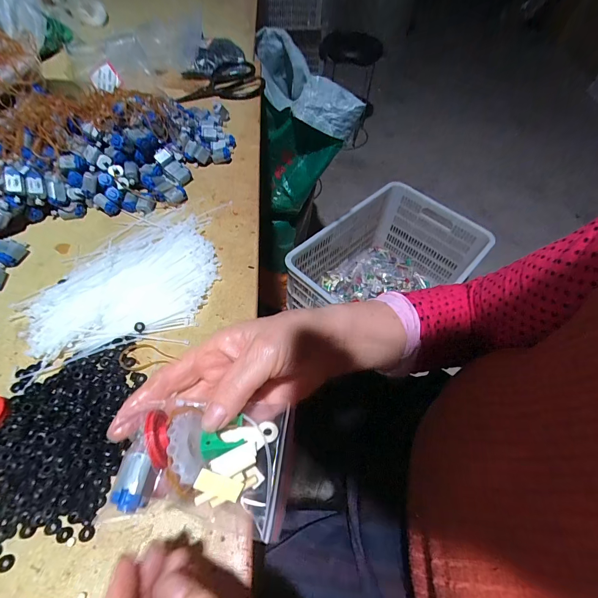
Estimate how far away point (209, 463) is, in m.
0.191
